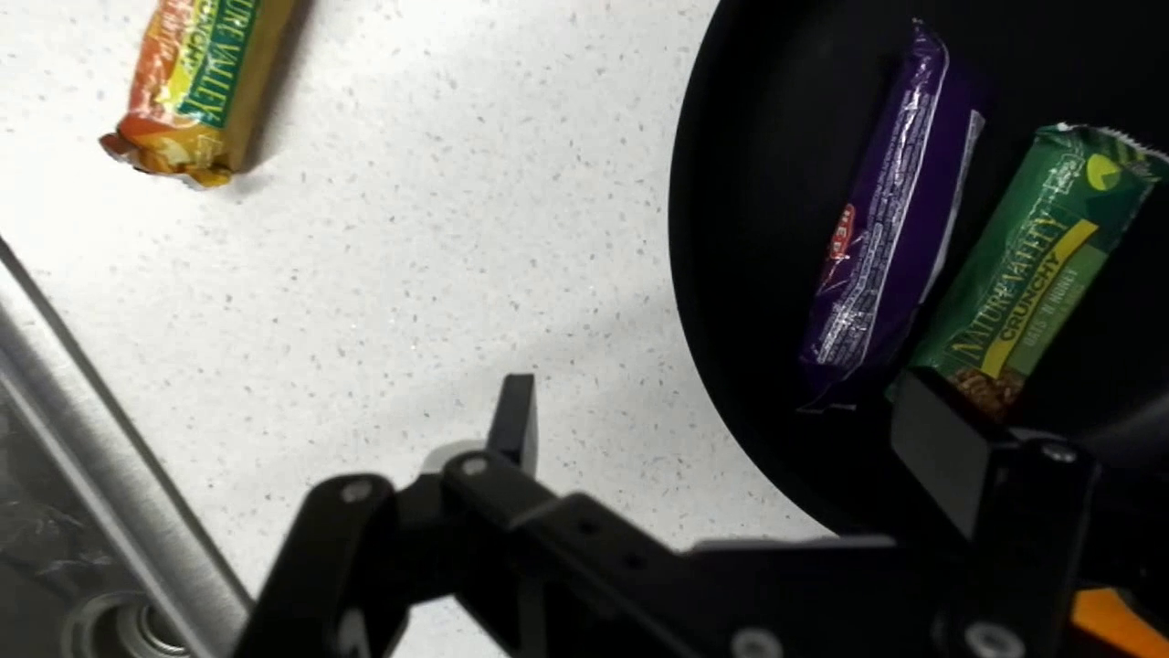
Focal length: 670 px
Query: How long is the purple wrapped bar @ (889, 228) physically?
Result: 127 millimeters
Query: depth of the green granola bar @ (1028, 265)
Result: 245 millimeters
